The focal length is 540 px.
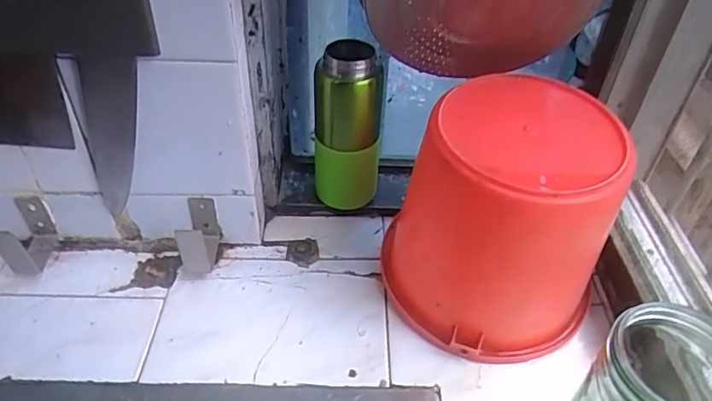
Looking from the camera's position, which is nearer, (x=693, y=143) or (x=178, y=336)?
(x=178, y=336)

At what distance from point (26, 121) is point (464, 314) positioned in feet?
1.415

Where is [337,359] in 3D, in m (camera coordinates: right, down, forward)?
(-0.017, 0.147, 0.495)

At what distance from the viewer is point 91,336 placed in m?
0.510

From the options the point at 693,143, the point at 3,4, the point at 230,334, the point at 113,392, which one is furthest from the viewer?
the point at 693,143

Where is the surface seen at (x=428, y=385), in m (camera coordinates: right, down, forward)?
(0.065, 0.166, 0.482)

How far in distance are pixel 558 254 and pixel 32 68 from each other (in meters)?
0.456

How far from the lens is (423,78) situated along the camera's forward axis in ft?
1.930

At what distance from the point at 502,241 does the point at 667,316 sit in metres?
0.121

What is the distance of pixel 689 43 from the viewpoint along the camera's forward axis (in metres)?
0.555

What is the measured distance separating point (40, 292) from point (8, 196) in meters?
0.102

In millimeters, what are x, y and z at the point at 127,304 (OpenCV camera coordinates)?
(-228, 104, 536)

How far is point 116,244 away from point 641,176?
624 mm

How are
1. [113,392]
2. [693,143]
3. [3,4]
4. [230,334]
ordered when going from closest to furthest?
1. [3,4]
2. [113,392]
3. [230,334]
4. [693,143]

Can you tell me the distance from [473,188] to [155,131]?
1.010 ft

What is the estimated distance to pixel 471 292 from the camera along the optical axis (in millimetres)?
464

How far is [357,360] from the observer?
19.47 inches

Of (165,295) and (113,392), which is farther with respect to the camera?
(165,295)

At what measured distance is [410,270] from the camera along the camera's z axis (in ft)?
1.724

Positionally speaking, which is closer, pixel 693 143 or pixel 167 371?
pixel 167 371

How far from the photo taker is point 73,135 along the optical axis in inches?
19.49

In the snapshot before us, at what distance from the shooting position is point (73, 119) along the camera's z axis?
482 millimetres

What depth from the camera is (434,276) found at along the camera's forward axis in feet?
1.608
